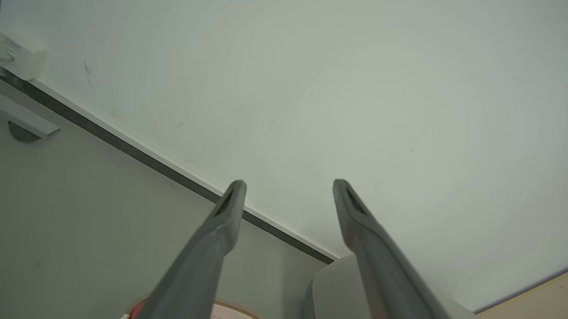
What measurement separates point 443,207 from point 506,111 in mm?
391

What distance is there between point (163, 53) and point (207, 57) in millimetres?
109

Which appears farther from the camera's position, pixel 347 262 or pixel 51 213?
pixel 347 262

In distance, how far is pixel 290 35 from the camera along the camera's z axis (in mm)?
517

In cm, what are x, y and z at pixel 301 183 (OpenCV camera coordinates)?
(6.0, 5.1, 75.8)

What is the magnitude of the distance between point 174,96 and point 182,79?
0.177 ft

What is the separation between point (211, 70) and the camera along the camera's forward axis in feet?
1.818

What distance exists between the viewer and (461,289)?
118.3cm

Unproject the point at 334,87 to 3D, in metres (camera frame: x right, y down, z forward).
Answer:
(0.139, -0.224, 0.586)

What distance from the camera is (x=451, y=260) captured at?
102.4 cm

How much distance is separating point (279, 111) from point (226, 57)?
195mm

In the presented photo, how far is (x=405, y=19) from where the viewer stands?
1.644 feet

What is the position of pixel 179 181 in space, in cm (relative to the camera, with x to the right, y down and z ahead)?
(-35.6, 4.3, 73.5)

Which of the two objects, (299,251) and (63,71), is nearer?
(63,71)

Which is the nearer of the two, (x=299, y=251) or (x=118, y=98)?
(x=118, y=98)

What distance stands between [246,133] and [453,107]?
618mm

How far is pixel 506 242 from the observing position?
967 millimetres

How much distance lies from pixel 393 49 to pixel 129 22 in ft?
2.134

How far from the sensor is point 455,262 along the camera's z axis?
104.0 centimetres

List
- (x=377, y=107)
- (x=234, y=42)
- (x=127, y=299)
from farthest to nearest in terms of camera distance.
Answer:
(x=377, y=107) → (x=234, y=42) → (x=127, y=299)

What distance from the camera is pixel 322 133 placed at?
25.93 inches

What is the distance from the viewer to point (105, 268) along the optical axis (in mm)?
450

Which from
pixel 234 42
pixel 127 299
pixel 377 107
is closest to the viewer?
pixel 127 299
